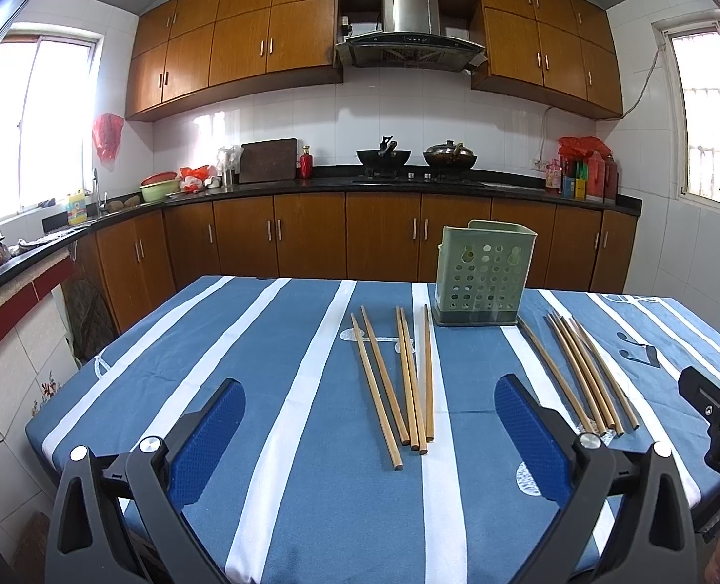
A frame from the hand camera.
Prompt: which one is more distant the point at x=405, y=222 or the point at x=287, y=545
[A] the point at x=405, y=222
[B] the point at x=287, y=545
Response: A

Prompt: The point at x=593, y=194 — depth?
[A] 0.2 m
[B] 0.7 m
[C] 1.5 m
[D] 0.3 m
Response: C

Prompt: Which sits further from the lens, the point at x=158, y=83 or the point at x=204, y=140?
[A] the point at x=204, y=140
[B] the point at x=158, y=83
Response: A

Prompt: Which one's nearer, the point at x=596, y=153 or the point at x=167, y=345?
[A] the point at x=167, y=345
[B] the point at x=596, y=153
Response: A

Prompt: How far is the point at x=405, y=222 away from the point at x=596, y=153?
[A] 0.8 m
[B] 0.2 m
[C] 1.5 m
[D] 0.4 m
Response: C

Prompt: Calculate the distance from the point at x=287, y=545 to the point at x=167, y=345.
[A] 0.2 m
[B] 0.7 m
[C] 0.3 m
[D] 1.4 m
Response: C

